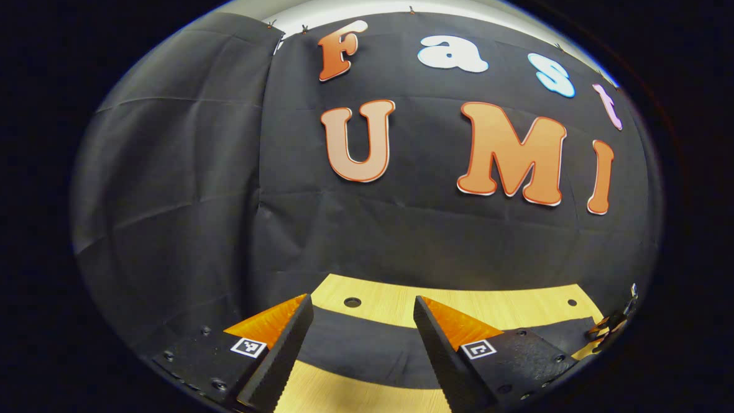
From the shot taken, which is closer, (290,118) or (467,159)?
(467,159)

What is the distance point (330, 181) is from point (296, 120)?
0.353 m

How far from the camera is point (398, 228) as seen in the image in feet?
2.052

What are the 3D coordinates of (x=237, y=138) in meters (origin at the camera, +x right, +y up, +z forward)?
(-0.570, 0.347, 0.696)

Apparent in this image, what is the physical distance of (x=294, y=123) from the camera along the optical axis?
2.454ft

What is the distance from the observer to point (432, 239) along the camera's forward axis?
577mm

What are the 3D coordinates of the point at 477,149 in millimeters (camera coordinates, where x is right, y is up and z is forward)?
(307, 185, 476)

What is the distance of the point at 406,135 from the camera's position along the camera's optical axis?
56.9 cm

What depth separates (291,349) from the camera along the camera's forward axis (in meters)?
0.080

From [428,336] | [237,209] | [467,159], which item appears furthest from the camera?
[237,209]

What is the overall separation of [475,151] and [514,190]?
16.5 cm

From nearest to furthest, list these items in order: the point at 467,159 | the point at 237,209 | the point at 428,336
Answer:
the point at 428,336 → the point at 467,159 → the point at 237,209

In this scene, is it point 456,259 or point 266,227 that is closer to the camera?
point 456,259

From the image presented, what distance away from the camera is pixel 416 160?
568 millimetres

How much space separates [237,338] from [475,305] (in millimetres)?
669

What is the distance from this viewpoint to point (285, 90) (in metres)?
0.731

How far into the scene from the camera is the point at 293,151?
772 millimetres

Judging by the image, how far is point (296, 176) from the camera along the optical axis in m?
0.787

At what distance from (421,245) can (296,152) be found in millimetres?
636

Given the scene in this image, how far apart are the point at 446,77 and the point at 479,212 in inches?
19.32

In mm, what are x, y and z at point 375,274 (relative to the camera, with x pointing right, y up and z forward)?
(30, -285, 698)

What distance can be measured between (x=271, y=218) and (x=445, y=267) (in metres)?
0.759
